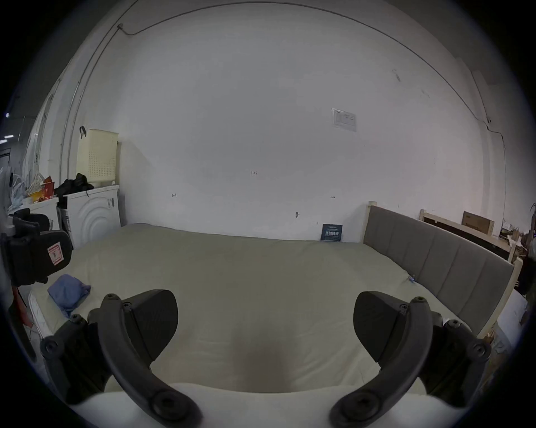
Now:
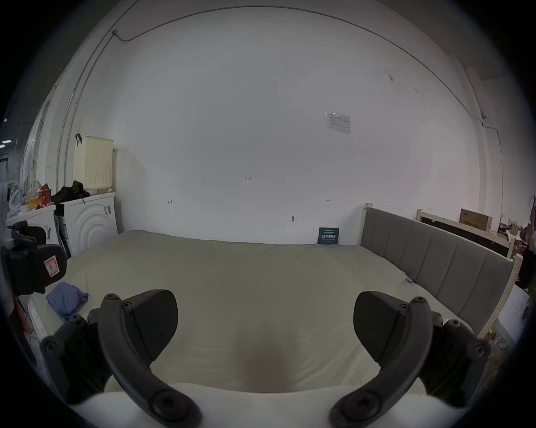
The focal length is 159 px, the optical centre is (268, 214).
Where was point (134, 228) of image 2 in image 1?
[138, 221]
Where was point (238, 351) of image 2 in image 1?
[242, 345]
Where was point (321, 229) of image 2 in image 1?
[324, 226]
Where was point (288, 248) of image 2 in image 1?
[291, 243]
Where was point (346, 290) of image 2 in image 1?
[349, 286]
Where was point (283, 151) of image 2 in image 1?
[289, 147]
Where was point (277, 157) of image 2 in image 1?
[282, 152]
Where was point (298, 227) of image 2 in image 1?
[301, 223]
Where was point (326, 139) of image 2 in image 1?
[332, 136]
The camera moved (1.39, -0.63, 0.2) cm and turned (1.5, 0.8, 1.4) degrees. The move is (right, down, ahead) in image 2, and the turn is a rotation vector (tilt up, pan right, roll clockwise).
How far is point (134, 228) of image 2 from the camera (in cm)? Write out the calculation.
In image 1: (138, 221)
Lens distortion: too large to triangulate
Depth by eye: about 113.8 cm
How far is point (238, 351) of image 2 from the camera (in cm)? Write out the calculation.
In image 1: (242, 345)
Lens distortion: too large to triangulate
Depth by eye: about 31.5 cm
